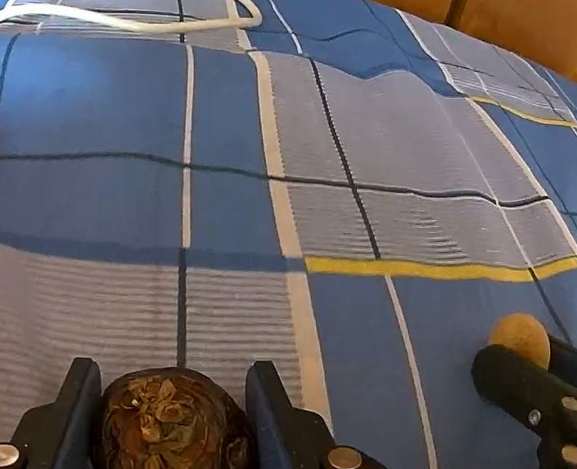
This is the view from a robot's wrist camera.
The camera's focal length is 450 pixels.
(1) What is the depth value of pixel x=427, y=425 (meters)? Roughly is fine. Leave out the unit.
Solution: 0.13
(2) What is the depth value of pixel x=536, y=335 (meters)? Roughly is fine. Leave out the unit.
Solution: 0.15
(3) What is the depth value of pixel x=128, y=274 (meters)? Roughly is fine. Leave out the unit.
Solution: 0.14
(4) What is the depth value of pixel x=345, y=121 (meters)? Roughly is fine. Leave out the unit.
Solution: 0.24
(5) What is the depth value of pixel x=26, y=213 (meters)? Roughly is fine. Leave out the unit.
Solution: 0.15
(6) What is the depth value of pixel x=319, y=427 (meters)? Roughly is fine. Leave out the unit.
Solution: 0.09
